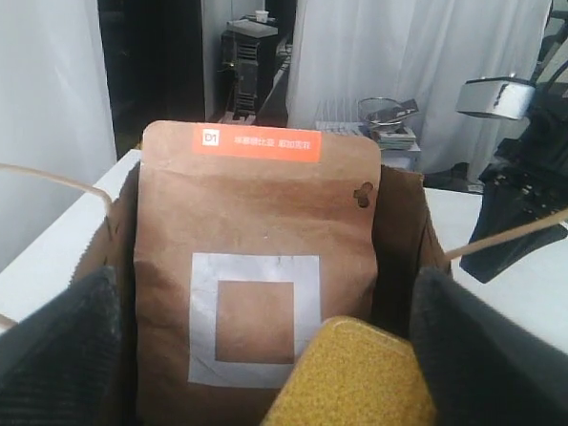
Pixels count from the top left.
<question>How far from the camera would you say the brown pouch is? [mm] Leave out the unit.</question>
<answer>226</answer>
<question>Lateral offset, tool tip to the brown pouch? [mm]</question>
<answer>4 to the left</answer>
